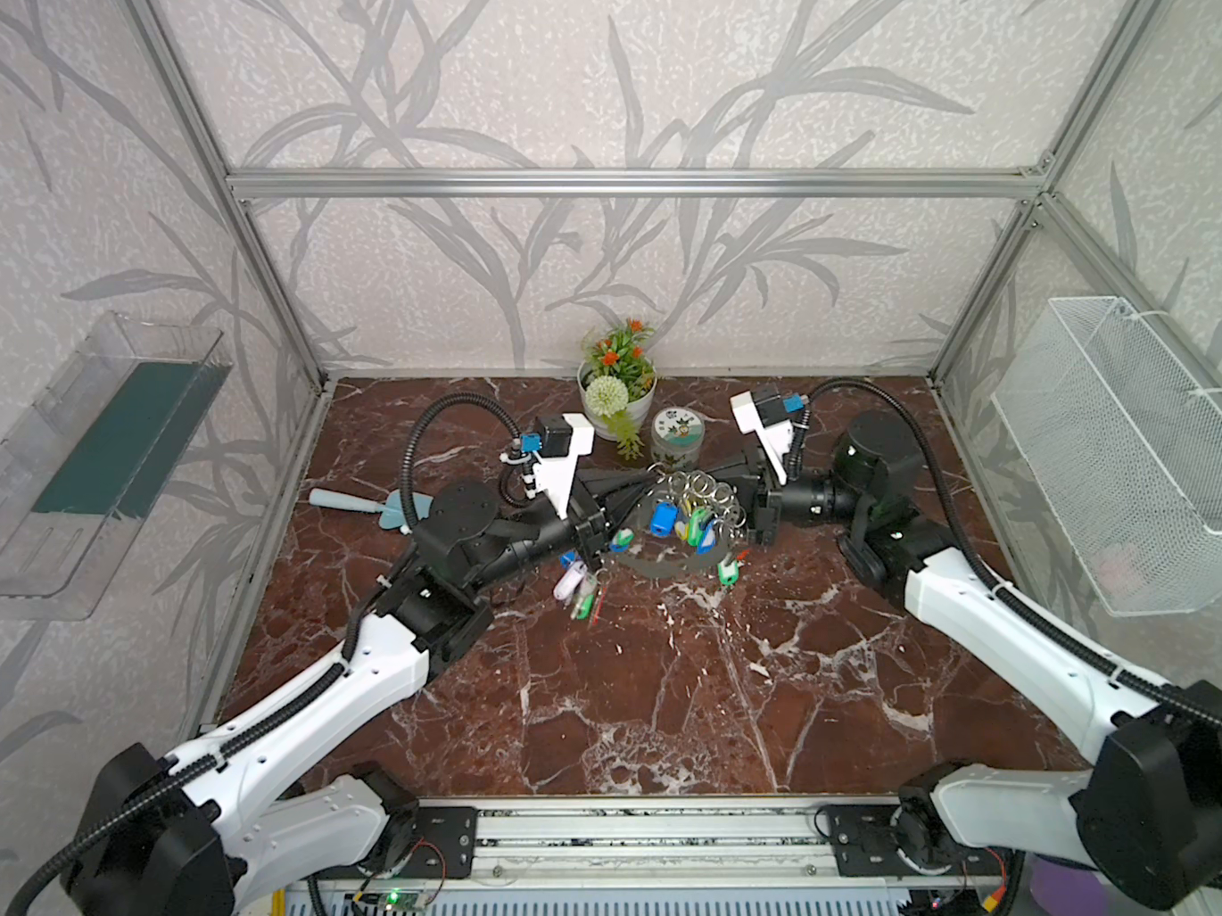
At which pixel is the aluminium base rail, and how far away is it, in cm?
(556, 845), 75.9 cm
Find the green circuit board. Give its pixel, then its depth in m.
(360, 911), 0.731 m
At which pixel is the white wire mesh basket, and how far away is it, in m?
(1151, 531), 0.784 m
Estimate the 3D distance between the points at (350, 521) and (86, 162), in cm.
56.6
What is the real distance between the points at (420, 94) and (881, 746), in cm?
104.8
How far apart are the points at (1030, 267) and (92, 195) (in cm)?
129.6
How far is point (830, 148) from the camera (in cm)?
96.2
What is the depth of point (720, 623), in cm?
93.0
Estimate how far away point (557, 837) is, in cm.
76.3
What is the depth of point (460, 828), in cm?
75.7
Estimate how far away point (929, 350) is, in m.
1.25
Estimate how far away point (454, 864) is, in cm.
73.4
